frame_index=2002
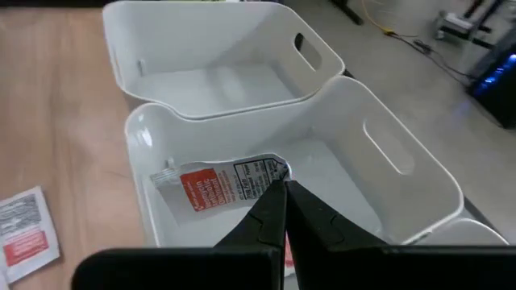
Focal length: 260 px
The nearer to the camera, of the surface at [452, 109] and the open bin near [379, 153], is the open bin near [379, 153].
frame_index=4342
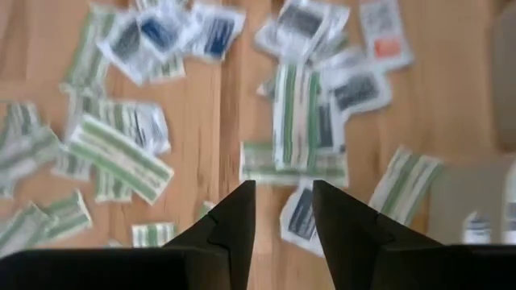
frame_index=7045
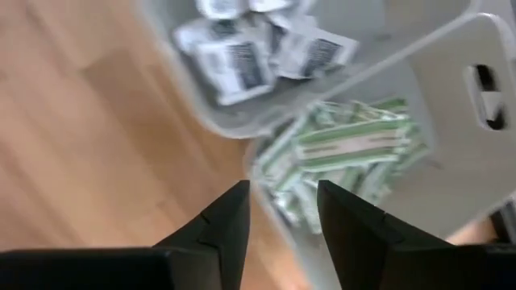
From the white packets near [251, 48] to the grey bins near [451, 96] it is 0.176 metres.
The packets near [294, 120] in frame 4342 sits 0.212 metres from the camera.
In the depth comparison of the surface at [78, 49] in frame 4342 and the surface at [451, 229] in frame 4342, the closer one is the surface at [451, 229] in frame 4342.
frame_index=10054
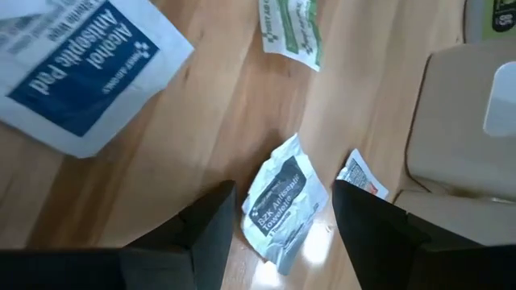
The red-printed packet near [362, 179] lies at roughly 0.159 metres from the camera.
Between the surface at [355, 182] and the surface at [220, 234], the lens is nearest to the surface at [220, 234].
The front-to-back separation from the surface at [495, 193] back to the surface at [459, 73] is 0.030 metres.
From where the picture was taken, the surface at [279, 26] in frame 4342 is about 0.222 metres away.
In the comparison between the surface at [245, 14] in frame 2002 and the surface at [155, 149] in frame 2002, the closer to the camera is the surface at [155, 149] in frame 2002.
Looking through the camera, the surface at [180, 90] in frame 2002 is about 0.292 metres away.
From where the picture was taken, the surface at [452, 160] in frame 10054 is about 0.186 metres away.
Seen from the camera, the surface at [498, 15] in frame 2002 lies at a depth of 2.710 metres.
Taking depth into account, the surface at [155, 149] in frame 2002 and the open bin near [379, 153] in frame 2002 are 0.182 metres apart.
